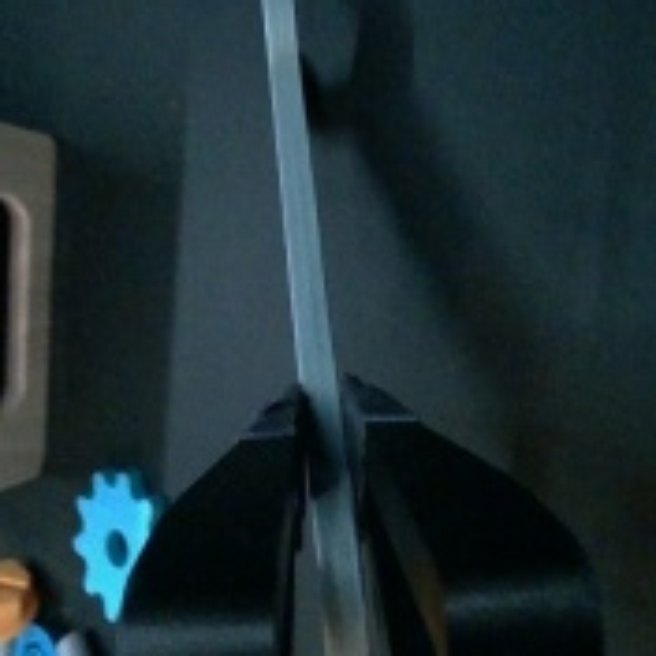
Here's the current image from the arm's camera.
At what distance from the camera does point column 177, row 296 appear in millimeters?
approximately 236 millimetres
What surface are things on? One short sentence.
They are on a plain, dark surface.
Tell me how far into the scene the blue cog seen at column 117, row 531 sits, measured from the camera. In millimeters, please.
approximately 245 millimetres
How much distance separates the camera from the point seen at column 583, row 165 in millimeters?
approximately 173 millimetres
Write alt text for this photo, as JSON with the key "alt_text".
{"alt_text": "Two black gripper fingers around a long, thin grey bar, over a dark surface with a few objects at the left"}
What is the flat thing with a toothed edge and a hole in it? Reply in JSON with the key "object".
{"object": "blue gear"}
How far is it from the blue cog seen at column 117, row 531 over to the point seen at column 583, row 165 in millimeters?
approximately 205 millimetres
